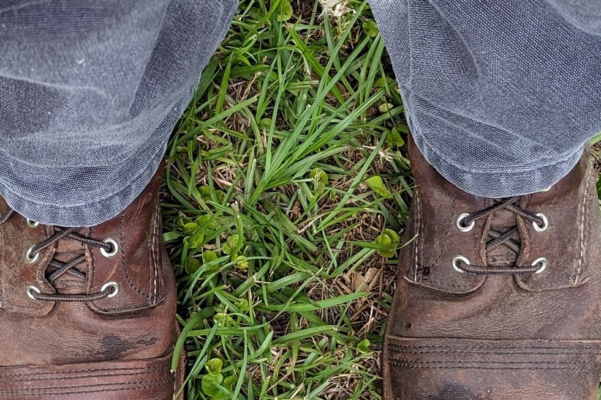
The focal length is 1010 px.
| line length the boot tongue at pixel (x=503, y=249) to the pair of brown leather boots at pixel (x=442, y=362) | 6.9 centimeters |
